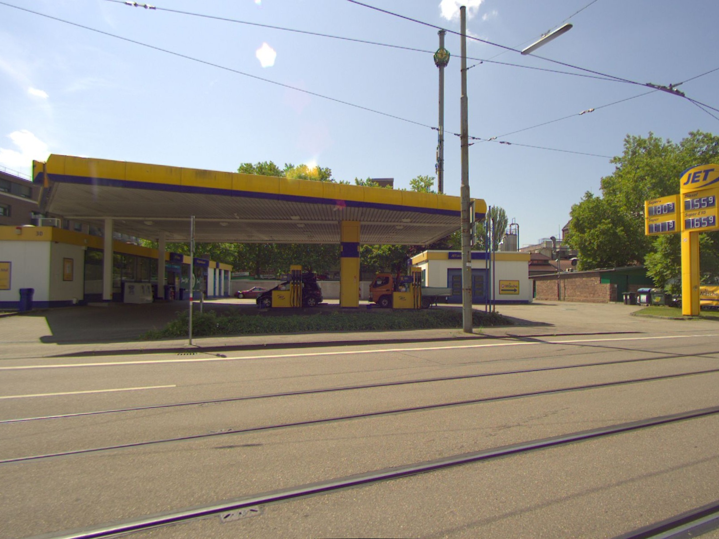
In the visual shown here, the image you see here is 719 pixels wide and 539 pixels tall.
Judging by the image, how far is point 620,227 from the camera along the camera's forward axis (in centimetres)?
4702

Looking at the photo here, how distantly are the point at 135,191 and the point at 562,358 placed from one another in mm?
16584

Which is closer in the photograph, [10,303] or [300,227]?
[10,303]

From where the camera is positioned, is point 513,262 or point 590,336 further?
point 513,262

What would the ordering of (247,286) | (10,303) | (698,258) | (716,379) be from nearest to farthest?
(716,379) → (10,303) → (698,258) → (247,286)

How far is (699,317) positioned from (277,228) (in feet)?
81.2

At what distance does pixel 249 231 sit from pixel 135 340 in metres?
20.4

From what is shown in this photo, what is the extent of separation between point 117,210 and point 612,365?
2284 centimetres

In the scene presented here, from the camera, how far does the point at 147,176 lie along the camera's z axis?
1599 centimetres

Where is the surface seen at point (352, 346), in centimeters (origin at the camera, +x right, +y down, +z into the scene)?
(-19, 191, 1132)

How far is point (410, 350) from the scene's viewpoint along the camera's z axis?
33.6ft

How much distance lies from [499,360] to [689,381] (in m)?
3.10

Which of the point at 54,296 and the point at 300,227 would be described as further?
the point at 300,227

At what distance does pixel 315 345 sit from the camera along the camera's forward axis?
12.0 metres

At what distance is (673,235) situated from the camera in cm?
2924

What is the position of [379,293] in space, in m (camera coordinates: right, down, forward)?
(1.24, 1.43, 28.01)

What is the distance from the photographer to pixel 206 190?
16.9 m

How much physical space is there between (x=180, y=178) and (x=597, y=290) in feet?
137

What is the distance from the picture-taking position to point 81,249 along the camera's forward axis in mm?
22627

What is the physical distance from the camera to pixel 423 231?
30655 mm

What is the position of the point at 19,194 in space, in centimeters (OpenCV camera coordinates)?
(-5180, -1096, 6881)

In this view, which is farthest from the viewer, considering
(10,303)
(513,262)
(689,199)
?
(513,262)

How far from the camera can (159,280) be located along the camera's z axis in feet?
98.8
